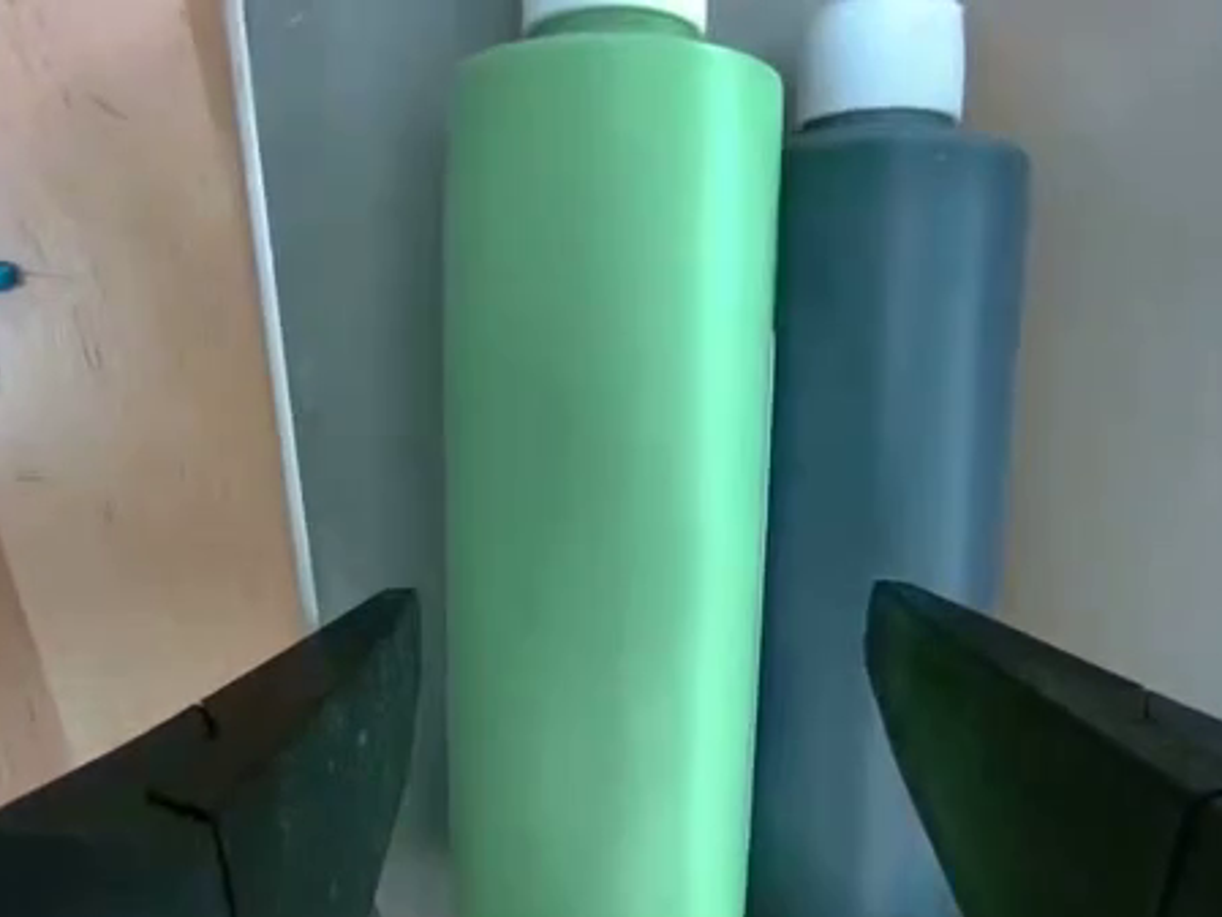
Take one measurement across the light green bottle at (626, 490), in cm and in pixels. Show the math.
True size ~ 4.4 cm
Edges: (447, 484), (766, 496)
Size in the image = sqrt((766 - 447)**2 + (496 - 484)**2) = 319 px
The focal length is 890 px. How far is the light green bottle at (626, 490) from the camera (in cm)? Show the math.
Depth = focal length * true size / size in the image = 890 * 4.4 / 319 = 12.3 cm
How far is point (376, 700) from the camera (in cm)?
8.8
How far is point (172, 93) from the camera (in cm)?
13.4
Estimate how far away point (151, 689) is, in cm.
14.4
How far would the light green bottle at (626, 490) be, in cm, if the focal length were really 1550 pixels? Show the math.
Depth = focal length * true size / size in the image = 1550 * 4.4 / 319 = 21.4 cm
